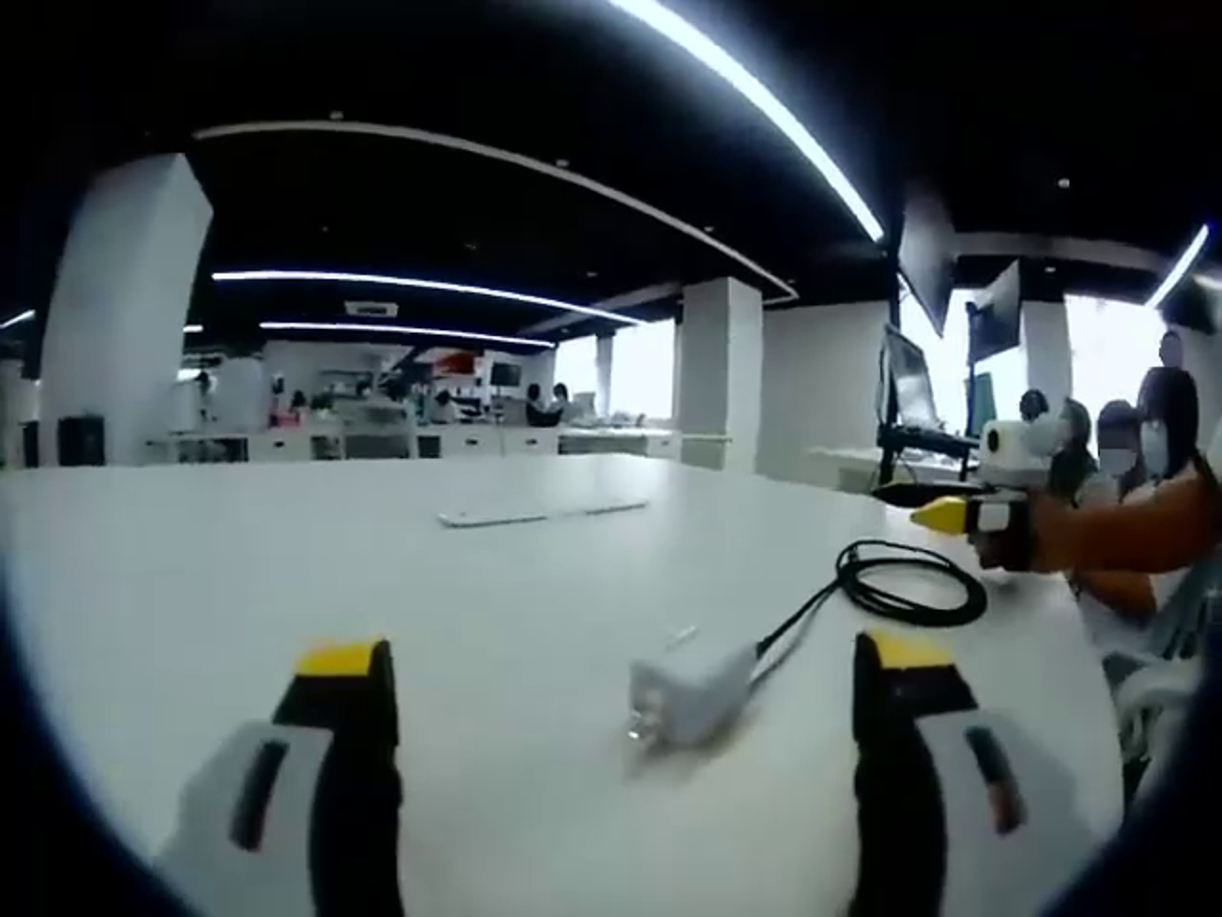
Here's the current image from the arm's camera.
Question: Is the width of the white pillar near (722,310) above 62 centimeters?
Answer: Yes

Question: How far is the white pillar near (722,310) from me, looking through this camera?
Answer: About 4295 millimeters

